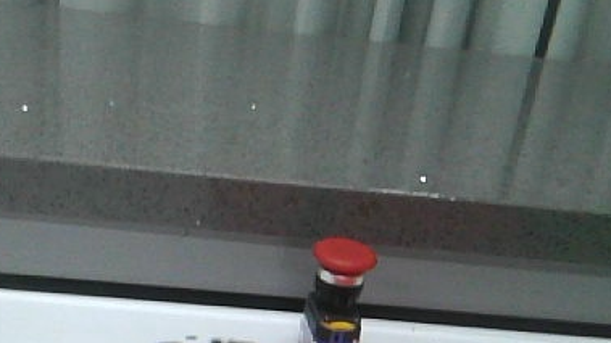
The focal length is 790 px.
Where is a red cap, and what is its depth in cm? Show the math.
Position in the image: (349, 256)
Opposite edges: (313, 252), (376, 261)
Apparent span = sqrt((376 - 313)**2 + (261 - 252)**2) = 64 px
Real span ~ 3.8 cm
Distance = focal length * real span / apparent span = 790 * 3.8 / 64 = 46.9 cm
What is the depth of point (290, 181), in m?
0.527
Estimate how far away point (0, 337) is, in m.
0.493
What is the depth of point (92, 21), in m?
1.000
